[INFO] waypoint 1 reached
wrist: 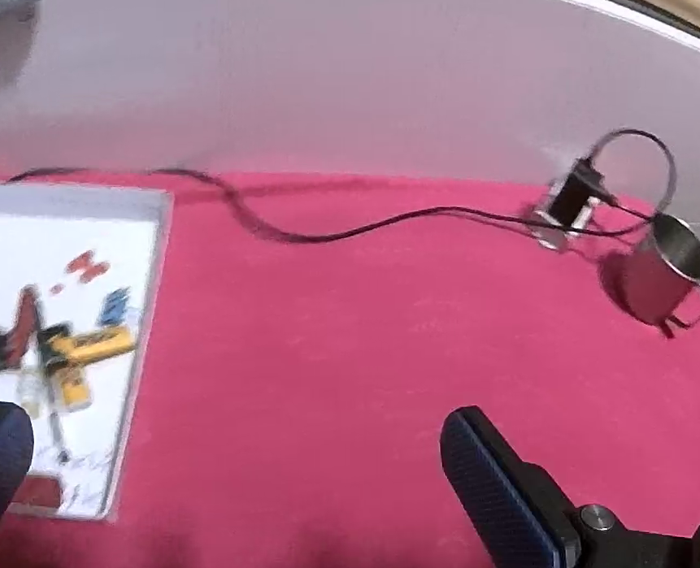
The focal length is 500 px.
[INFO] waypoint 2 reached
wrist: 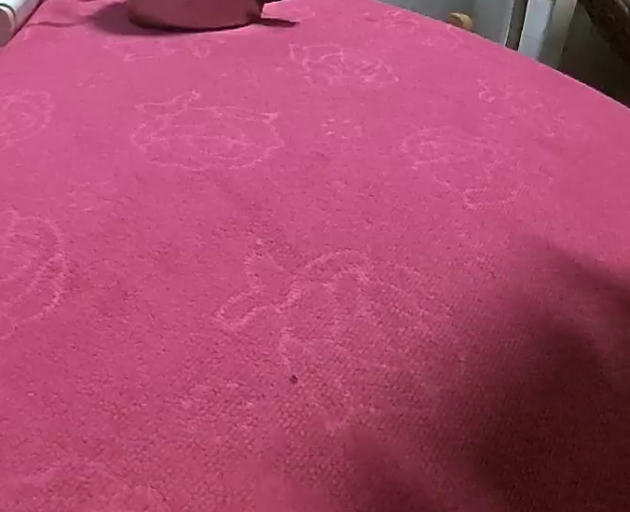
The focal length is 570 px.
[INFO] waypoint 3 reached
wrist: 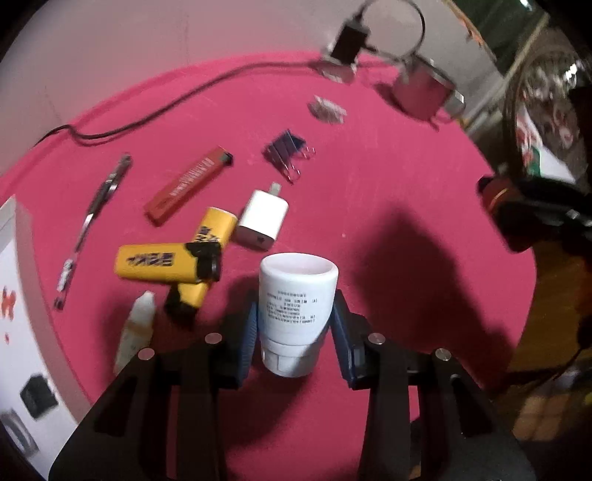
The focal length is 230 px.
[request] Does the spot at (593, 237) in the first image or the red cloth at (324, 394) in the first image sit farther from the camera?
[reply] The spot at (593, 237) in the first image.
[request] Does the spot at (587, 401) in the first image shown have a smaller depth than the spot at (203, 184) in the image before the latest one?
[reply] No.
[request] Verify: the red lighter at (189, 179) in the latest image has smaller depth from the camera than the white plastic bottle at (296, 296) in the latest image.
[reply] No.
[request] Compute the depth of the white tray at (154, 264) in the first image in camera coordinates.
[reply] Roughly 42.7 cm.
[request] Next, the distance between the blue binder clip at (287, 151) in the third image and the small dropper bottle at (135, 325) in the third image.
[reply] Roughly 16.8 cm.
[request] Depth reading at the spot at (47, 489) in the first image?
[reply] Roughly 28.9 cm.
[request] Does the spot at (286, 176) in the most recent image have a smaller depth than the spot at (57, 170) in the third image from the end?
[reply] Yes.
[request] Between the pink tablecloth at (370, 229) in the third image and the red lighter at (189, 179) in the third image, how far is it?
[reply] Roughly 15.6 cm.
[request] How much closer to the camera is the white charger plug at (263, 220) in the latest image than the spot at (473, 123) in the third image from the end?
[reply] 39.2 cm.
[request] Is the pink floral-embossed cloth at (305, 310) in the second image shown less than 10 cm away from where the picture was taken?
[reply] No.
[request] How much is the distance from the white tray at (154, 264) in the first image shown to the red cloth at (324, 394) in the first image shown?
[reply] Roughly 19.1 cm.
